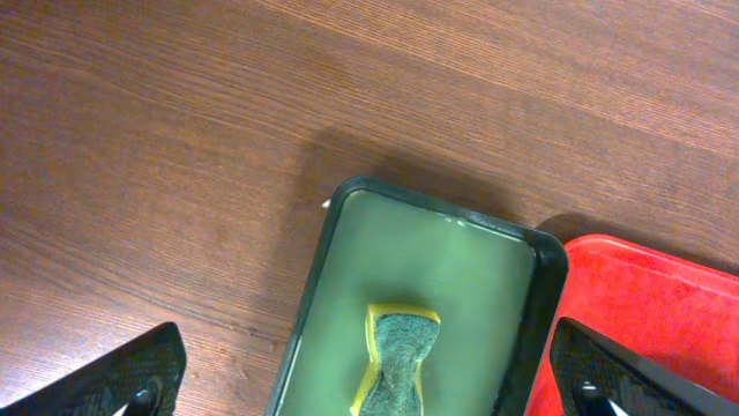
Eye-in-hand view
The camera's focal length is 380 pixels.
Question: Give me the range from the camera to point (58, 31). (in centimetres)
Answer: Maybe 31.0 cm.

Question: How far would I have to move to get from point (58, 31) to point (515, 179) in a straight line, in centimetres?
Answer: Just about 40.6 cm.

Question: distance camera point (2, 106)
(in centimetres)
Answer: It's about 30.5 cm away.

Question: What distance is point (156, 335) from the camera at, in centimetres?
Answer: Its depth is about 8.4 cm.

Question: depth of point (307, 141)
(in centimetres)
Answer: Approximately 31.8 cm.

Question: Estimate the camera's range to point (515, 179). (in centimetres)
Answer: Around 32.7 cm.

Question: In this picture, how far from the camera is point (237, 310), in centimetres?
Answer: Its depth is about 30.9 cm.

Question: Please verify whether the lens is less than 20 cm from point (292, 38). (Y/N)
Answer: N.

